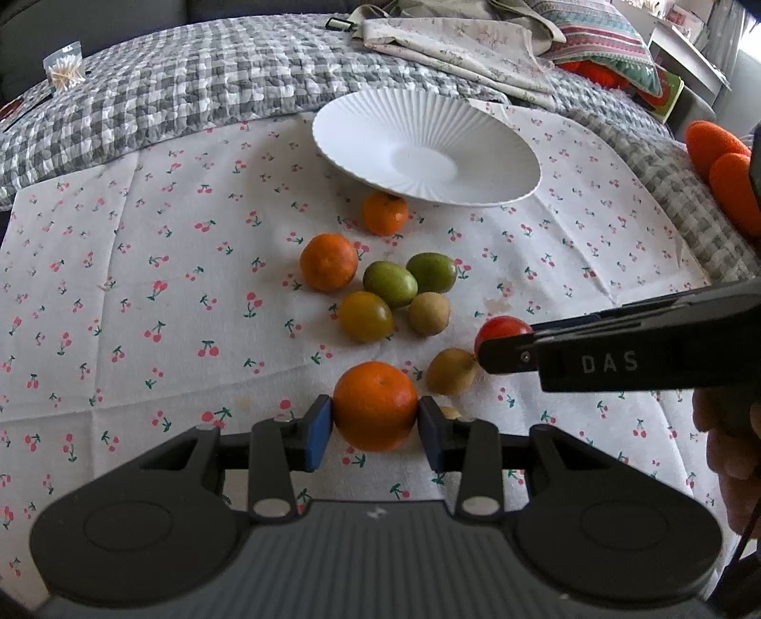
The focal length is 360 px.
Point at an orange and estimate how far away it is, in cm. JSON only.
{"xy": [374, 398], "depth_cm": 13.9}
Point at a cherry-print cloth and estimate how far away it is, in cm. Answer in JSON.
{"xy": [157, 306], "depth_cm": 21.3}
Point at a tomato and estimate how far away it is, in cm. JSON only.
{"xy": [503, 325], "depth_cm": 18.9}
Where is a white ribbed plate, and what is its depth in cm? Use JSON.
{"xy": [418, 144], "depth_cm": 33.6}
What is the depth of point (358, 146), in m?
0.301
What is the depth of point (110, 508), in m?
0.048
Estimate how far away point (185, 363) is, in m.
0.195
